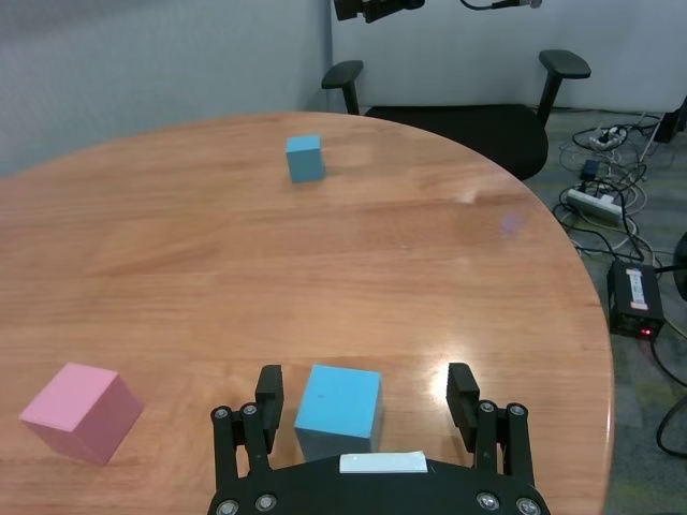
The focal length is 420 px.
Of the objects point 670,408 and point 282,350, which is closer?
point 282,350

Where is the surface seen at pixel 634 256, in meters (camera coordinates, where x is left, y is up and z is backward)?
(-0.943, 0.016, -1.327)

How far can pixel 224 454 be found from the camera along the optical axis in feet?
0.43

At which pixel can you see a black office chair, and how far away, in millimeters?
(471, 118), 1265 millimeters

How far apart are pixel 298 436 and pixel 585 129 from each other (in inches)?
94.65

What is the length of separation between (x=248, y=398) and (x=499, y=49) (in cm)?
133.5

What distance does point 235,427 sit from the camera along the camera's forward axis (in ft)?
0.47

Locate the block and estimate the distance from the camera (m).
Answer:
(338,412), 0.162 m

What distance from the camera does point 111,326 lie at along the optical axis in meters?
0.26

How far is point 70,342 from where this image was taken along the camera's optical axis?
25.4 centimetres

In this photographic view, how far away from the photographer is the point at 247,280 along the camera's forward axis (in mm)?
281

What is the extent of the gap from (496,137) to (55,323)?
3.740ft

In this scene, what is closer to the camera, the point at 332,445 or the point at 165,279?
the point at 332,445

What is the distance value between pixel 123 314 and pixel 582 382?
0.26 meters

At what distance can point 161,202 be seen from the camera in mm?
380

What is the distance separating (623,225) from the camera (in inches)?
57.52

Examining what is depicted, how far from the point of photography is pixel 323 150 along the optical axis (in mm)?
425

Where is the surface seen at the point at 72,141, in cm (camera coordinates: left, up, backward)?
(35.8, 16.3, -56.1)

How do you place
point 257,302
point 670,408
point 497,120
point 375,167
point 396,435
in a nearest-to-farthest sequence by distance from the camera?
point 396,435 → point 257,302 → point 375,167 → point 670,408 → point 497,120

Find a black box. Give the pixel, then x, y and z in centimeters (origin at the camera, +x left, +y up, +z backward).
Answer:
[632, 299], at (-77.9, -10.1, -110.5)
